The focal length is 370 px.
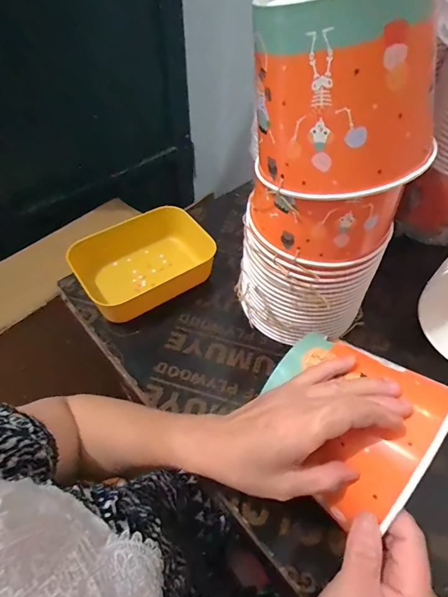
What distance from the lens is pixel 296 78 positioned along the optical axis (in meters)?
0.27

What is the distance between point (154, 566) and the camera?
0.29 meters

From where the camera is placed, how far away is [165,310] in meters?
0.55

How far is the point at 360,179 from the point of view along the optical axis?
0.992 ft

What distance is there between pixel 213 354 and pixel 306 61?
0.35 metres

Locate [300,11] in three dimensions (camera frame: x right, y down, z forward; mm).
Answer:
(52, -197, 255)

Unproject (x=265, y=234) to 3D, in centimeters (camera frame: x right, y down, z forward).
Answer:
(4.5, -7.0, 40.3)

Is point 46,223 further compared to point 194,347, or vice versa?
point 46,223

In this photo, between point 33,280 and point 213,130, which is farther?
point 213,130

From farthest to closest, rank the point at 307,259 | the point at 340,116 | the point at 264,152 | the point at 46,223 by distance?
the point at 46,223
the point at 307,259
the point at 264,152
the point at 340,116

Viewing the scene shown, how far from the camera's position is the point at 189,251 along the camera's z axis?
24.57 inches

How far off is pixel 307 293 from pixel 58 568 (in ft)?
1.05

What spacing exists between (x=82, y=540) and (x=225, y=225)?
49.9 centimetres

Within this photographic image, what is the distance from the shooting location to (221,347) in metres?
0.51

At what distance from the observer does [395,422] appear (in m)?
0.26

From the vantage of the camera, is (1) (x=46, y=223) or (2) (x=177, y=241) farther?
(1) (x=46, y=223)

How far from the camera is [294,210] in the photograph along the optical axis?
1.146ft

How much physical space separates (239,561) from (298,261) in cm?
45.0

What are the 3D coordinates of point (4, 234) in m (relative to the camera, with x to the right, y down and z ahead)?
(-0.672, -0.195, 1.136)

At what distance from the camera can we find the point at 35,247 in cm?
115.4

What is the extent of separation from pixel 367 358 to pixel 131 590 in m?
0.26

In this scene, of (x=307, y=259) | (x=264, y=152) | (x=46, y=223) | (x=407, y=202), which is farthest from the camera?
(x=46, y=223)

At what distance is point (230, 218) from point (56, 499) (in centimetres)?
49.5
